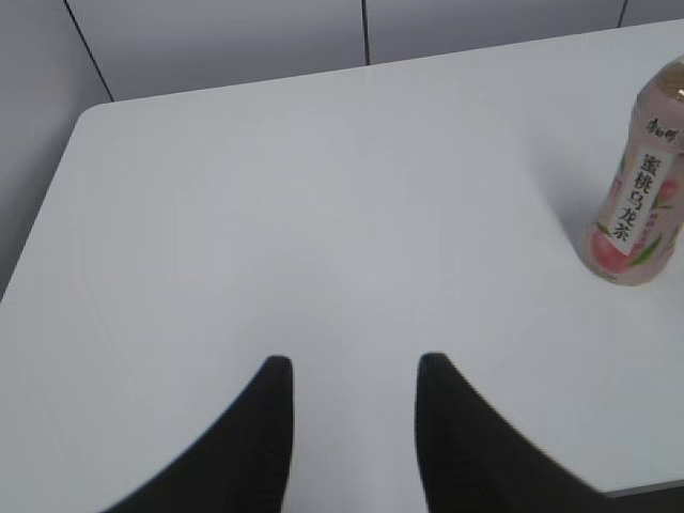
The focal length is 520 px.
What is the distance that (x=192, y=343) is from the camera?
435mm

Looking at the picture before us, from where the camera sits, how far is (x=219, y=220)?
533 mm

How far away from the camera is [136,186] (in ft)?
1.918

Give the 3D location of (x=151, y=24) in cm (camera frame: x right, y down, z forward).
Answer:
(-26.8, -30.1, 74.5)

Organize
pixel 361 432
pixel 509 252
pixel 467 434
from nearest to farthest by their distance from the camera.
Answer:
pixel 467 434, pixel 361 432, pixel 509 252

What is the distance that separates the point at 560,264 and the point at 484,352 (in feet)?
0.373

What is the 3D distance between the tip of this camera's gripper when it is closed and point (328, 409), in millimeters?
279

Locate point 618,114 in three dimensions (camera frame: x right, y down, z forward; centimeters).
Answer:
(30.6, -13.7, 58.8)

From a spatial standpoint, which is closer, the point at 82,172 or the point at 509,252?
the point at 509,252

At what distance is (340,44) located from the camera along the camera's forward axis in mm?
793

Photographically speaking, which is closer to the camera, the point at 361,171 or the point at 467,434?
the point at 467,434

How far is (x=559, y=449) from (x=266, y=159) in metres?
0.406

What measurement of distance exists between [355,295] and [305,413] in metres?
0.111

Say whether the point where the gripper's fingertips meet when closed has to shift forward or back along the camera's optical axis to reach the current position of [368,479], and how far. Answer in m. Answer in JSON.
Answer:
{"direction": "forward", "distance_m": 0.228}

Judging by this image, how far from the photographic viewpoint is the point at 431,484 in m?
0.105

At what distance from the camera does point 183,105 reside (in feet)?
2.275

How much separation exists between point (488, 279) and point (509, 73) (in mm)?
337

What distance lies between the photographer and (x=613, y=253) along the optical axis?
0.415 m

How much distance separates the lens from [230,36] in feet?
2.514

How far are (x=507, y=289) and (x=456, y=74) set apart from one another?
13.67 inches

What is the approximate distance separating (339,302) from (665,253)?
0.839 ft

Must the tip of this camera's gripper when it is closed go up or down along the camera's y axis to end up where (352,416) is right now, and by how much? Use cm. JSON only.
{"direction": "down", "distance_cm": 9.2}

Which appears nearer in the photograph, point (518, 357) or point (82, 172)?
point (518, 357)

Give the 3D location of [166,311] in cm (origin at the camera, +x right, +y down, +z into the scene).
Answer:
(-15.3, 6.4, 46.0)

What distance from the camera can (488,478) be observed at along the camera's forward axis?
73mm

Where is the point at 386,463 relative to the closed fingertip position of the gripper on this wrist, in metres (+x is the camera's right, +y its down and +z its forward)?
(0.027, 0.115, 0.234)

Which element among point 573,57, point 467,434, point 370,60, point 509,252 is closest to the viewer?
point 467,434
